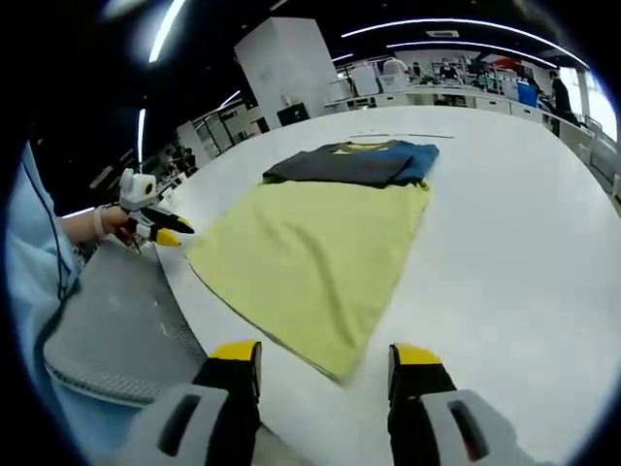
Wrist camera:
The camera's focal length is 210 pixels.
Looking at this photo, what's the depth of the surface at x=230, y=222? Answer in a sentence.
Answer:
From the look of it, the surface at x=230, y=222 is 34.0 cm from the camera.
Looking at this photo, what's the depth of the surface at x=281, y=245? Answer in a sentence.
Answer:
From the look of it, the surface at x=281, y=245 is 23.9 cm from the camera.
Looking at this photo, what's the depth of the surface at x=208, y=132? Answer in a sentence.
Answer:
From the look of it, the surface at x=208, y=132 is 449.3 cm from the camera.
